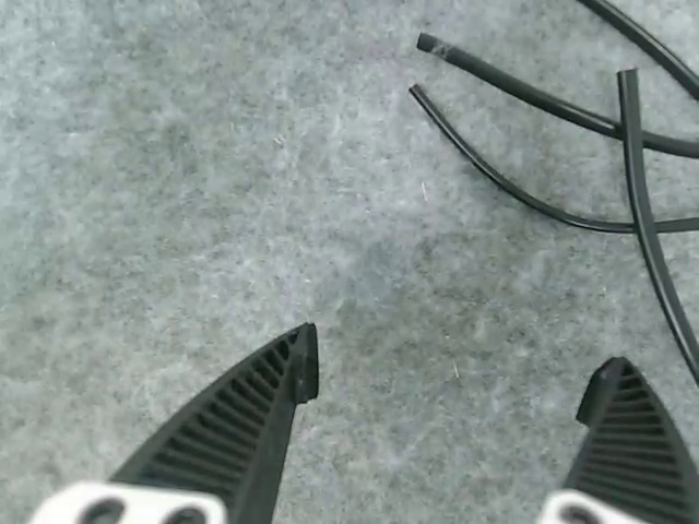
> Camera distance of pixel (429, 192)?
~16.6 cm
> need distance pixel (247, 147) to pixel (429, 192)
~6.4 cm
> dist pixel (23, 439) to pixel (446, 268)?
~14.6 cm
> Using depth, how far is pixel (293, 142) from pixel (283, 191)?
~1.8 cm
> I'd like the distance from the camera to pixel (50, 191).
~16.6 cm
